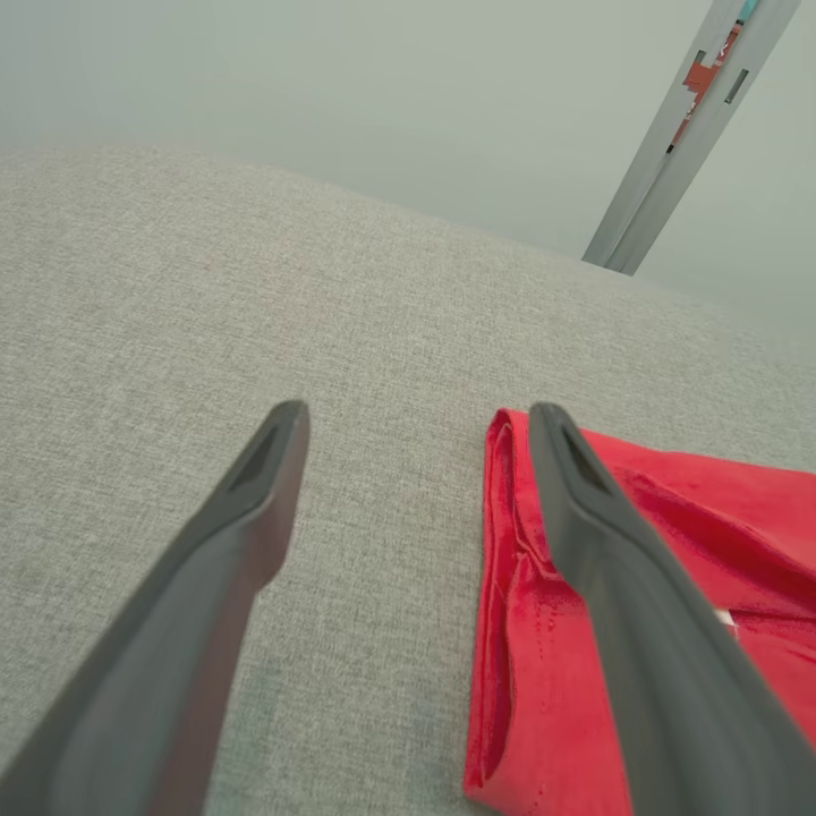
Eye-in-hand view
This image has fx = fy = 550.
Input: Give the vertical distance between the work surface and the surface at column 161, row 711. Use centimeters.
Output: Its height is 9.9 centimetres.
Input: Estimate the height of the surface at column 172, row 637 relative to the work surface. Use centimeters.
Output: It's 10.0 centimetres up.
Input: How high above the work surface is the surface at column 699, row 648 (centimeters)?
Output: Its height is 11.5 centimetres.
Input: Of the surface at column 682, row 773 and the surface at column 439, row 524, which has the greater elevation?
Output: The surface at column 682, row 773 is higher.
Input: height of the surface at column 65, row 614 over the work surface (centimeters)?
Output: It's 0.0 centimetres up.
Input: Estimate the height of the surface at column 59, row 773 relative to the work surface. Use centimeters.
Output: It's 10.2 centimetres up.
